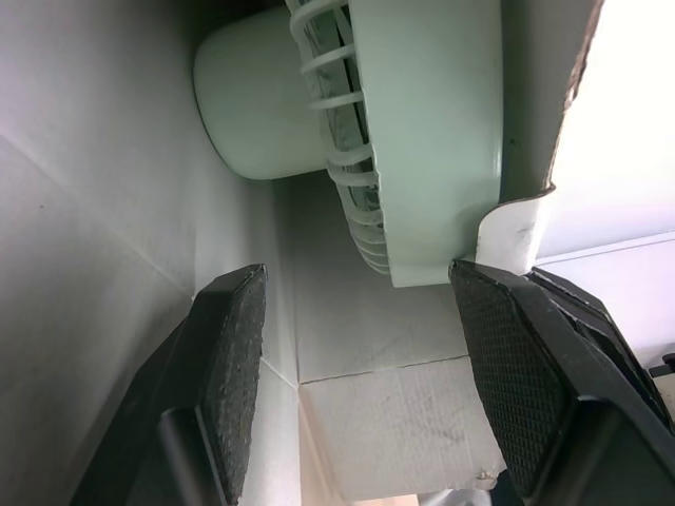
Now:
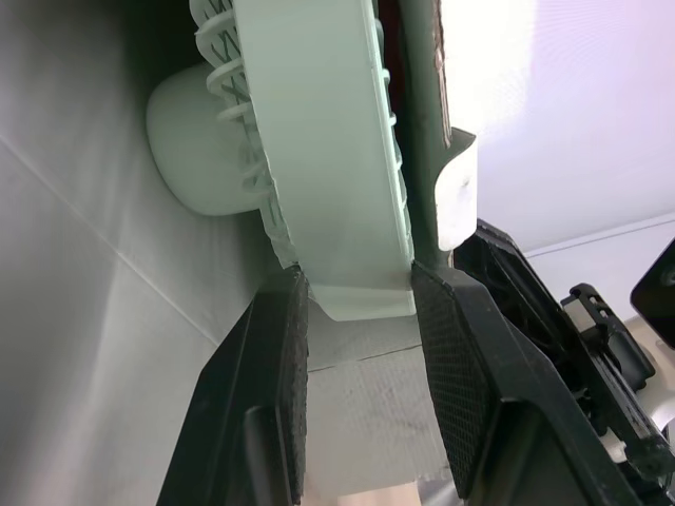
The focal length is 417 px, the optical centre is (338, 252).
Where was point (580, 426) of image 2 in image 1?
on the gripper
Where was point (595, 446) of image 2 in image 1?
on the gripper
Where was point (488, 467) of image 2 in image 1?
on the gripper
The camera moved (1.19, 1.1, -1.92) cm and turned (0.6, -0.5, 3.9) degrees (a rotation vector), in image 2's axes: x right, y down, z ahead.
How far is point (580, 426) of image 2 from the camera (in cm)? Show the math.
Match in image 1: it moves with the camera, so can't triangulate
Depth by eye ≈ 5.5 cm
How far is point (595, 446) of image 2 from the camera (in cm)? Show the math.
Match in image 1: it moves with the camera, so can't triangulate
Depth by eye ≈ 5.4 cm
